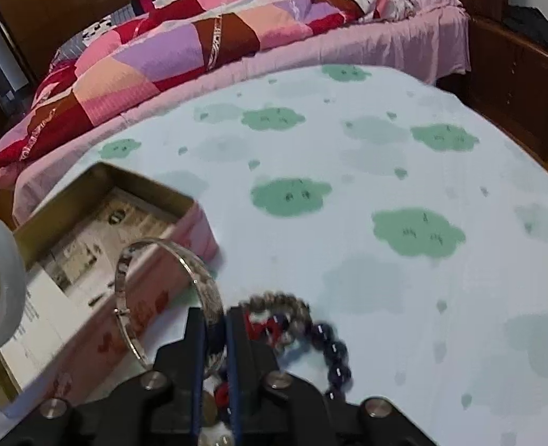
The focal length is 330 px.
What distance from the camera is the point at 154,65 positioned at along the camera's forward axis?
0.793m

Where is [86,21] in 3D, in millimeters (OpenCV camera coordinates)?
(-1679, -1989, 2286)

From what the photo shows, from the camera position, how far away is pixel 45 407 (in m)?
0.052

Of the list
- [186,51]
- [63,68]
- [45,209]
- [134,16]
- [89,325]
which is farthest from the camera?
[134,16]

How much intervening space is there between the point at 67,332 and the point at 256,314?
0.146 metres

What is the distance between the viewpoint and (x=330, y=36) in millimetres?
949

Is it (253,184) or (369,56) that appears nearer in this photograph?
(253,184)

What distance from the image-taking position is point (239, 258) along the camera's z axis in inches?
9.25

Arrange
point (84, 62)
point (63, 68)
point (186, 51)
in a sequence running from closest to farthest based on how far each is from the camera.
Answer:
point (186, 51), point (84, 62), point (63, 68)

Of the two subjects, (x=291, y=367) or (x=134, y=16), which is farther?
(x=134, y=16)

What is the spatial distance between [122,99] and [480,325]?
0.909 meters

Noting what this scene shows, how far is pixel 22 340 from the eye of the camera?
193 mm

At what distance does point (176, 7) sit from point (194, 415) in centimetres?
130.7

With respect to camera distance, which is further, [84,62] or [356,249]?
[84,62]

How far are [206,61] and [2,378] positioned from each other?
90.8 cm

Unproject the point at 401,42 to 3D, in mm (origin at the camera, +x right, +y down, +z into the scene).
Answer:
(501, -653, 994)

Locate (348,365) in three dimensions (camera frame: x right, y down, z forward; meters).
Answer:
(0.046, 0.080, 0.170)

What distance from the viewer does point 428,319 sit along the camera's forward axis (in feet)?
0.583

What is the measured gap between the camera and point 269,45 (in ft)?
2.975

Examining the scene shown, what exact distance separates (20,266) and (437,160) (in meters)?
0.309

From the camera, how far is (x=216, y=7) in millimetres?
995

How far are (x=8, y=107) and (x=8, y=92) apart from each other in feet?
1.193

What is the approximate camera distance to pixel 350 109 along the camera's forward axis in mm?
329
